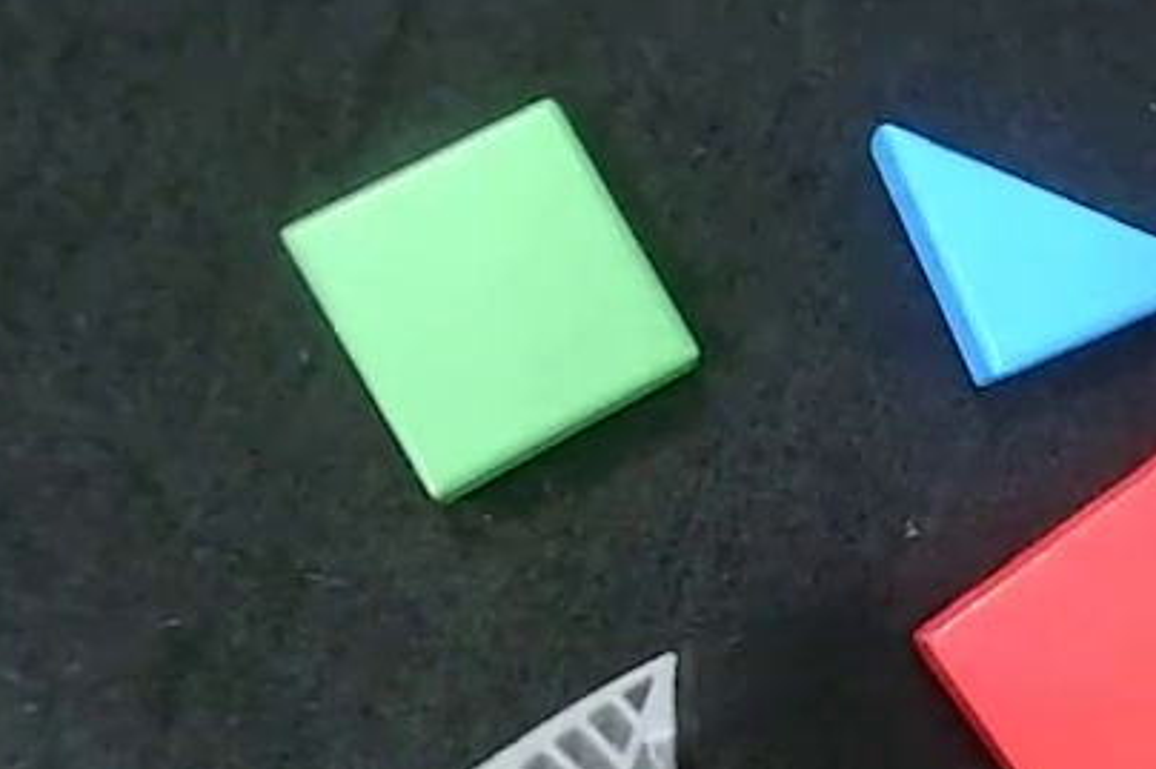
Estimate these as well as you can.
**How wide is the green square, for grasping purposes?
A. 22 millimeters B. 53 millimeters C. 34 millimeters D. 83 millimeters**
C

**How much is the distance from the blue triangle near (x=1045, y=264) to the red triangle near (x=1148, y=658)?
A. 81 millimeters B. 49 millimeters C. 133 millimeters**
B

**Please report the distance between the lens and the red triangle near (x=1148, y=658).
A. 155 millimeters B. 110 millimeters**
A

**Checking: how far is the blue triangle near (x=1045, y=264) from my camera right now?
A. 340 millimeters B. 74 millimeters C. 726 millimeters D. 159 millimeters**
D

